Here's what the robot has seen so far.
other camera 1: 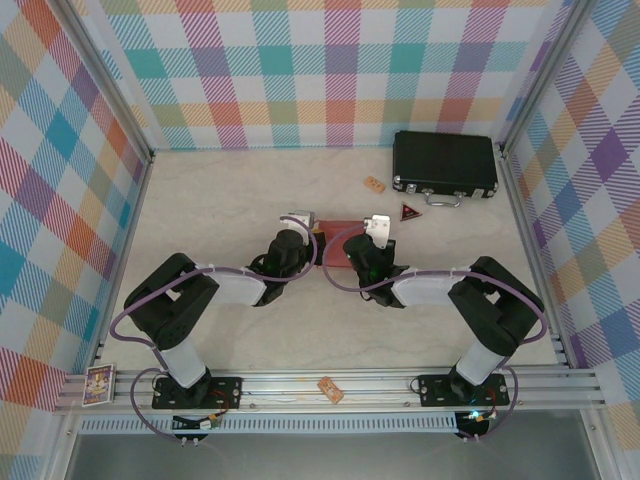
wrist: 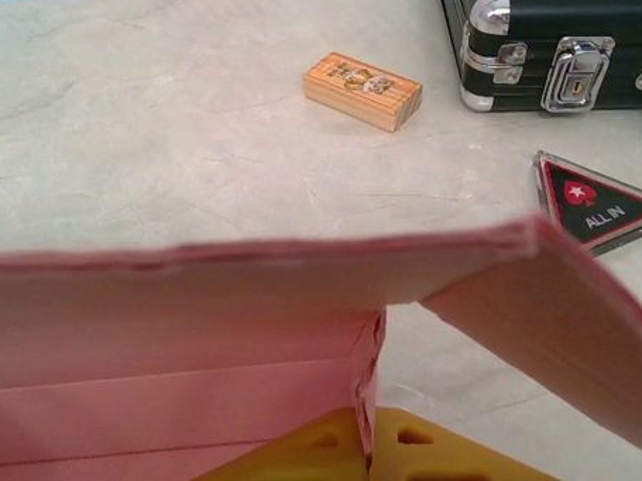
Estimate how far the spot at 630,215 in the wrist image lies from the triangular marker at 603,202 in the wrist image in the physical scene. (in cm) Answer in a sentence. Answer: The straight-line distance between the triangular marker at 603,202 in the wrist image and the spot at 630,215 in the wrist image is 1.2 cm.
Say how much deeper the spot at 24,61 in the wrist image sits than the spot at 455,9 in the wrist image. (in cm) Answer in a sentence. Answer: The distance from the camera to the spot at 24,61 in the wrist image exceeds that to the spot at 455,9 in the wrist image by 5.0 cm.
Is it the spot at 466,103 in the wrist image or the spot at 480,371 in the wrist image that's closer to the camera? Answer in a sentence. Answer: Of the spot at 466,103 in the wrist image and the spot at 480,371 in the wrist image, the camera is closer to the spot at 480,371 in the wrist image.
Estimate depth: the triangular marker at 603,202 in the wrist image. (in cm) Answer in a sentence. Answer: The distance between the lens and the triangular marker at 603,202 in the wrist image is 23.9 cm.
